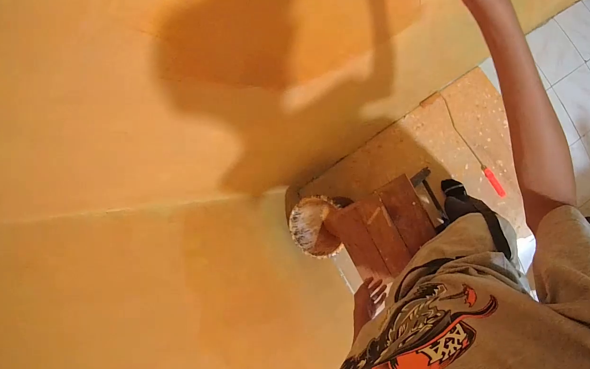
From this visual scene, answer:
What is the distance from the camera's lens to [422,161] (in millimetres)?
1329

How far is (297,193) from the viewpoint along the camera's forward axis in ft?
5.664

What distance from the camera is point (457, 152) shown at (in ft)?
4.012

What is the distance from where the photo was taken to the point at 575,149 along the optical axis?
0.895m

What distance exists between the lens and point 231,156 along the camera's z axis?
93.0 cm

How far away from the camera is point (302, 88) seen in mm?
725

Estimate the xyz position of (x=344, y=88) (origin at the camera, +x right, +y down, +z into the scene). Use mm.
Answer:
(144, -289, 840)

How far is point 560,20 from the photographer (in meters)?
0.840

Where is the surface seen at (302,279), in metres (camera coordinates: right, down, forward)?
(0.024, 0.400, 1.191)

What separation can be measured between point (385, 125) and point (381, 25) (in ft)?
2.749

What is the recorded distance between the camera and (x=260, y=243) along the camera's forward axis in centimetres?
114.0

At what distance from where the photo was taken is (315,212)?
153.4 cm

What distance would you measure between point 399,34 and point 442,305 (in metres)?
0.664

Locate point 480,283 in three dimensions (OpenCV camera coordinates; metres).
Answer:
(0.223, 0.126, 0.293)

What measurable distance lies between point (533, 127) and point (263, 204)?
1241 millimetres

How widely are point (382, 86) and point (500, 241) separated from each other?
72.0cm
